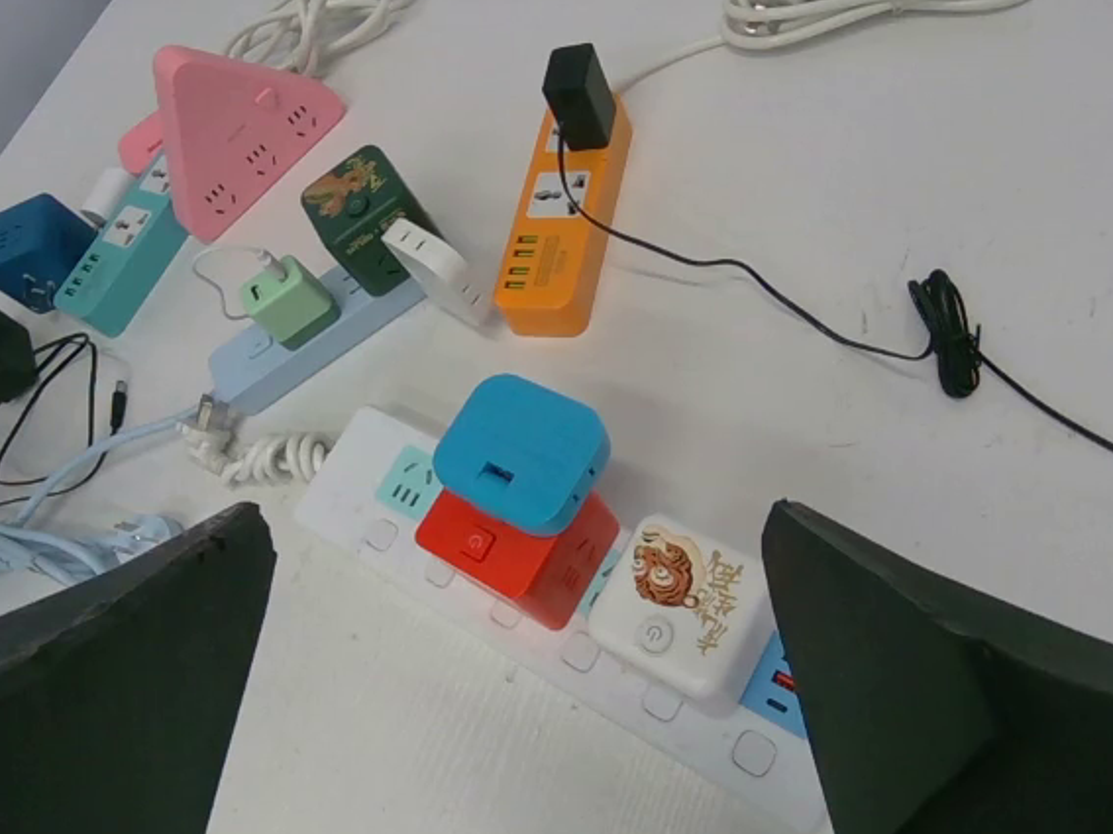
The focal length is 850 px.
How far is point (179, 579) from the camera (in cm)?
11.0
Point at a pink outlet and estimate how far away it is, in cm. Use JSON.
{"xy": [246, 112], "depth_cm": 59.1}
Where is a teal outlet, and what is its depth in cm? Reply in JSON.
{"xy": [407, 491], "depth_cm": 44.0}
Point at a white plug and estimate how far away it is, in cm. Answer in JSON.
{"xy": [430, 260], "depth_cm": 43.9}
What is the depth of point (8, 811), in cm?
7.4
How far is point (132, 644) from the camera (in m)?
0.10
